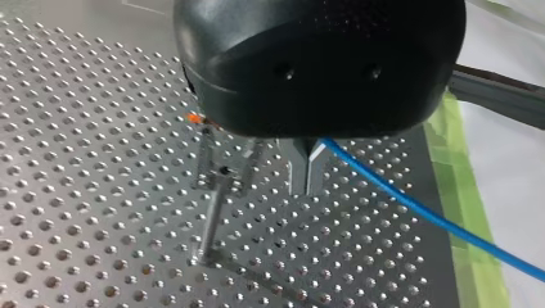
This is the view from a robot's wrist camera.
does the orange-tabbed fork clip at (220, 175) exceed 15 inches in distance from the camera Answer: No
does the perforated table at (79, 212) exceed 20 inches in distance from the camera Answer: No
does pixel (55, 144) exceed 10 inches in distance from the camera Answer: Yes
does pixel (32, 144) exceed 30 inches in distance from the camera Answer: No
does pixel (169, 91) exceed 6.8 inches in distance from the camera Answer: Yes
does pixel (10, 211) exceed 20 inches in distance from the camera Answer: No
